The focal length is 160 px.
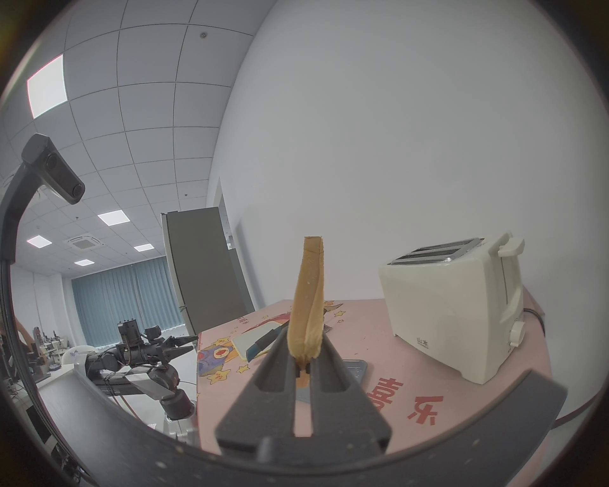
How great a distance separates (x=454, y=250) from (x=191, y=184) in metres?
3.461

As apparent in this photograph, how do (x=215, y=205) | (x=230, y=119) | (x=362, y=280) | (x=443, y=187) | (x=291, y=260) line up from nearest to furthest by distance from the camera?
(x=443, y=187) → (x=362, y=280) → (x=291, y=260) → (x=230, y=119) → (x=215, y=205)

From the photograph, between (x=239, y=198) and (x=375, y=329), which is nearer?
(x=375, y=329)

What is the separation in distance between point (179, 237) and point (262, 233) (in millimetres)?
701

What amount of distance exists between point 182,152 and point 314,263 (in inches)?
110.40

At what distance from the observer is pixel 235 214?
64.47 inches

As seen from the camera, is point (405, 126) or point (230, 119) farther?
point (230, 119)

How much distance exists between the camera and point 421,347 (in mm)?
199

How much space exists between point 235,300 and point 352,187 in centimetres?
123.9

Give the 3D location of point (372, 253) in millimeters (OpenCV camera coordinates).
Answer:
(229, 34, 532)

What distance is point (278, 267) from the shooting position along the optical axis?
1.092 meters

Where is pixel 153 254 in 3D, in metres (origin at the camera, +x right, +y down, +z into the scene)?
(-5.092, 0.376, 4.325)

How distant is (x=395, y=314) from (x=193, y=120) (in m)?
2.529

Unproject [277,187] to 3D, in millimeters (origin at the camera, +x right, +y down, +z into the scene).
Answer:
(-154, -321, 918)

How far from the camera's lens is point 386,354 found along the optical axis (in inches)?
9.58

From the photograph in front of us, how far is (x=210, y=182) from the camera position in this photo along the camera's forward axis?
2625mm

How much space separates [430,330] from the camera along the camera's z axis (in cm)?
17.4

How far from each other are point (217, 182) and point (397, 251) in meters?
2.487

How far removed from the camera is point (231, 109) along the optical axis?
4.549ft

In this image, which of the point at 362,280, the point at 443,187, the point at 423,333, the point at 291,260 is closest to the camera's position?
the point at 423,333

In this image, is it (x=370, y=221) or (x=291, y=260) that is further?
(x=291, y=260)

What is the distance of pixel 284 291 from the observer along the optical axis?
3.577ft

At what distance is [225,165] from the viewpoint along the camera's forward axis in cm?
169.5
